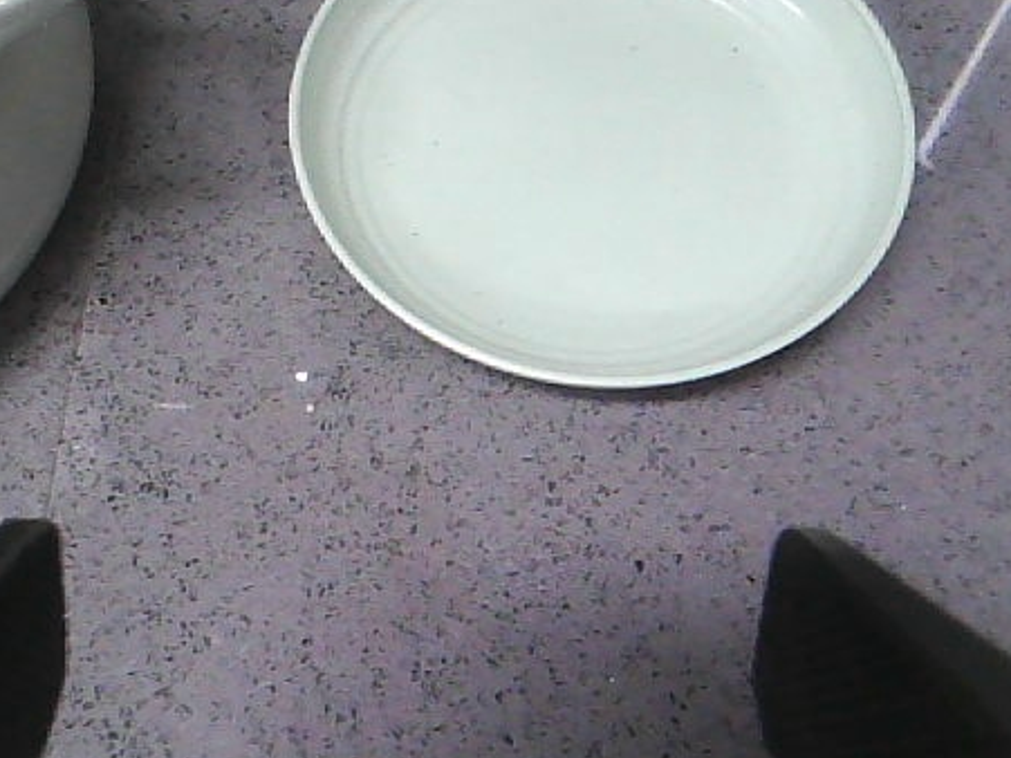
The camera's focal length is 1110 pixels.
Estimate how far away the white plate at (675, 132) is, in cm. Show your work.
Real span: about 19.4 cm
Edges: (290, 132), (911, 132)
Span in pixels = 911 - 290 = 621 px
Depth = focal length * real span / span in pixels = 1110 * 19.4 / 621 = 34.7 cm
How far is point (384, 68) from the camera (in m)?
0.383
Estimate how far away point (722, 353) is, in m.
0.329
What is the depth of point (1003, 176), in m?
0.379
